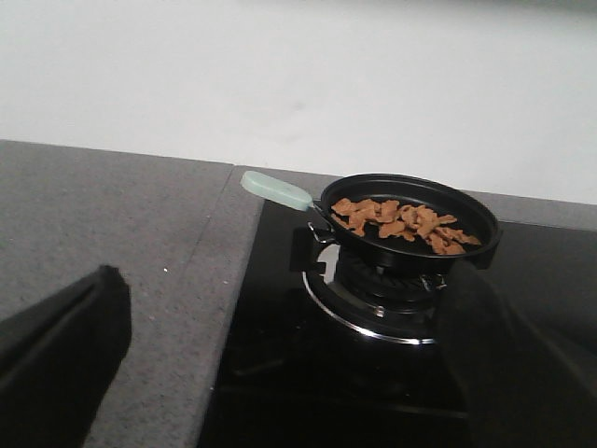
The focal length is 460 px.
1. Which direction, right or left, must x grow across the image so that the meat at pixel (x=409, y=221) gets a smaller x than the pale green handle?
left
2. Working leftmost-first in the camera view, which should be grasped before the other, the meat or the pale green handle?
the pale green handle
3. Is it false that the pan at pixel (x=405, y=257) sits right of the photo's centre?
no
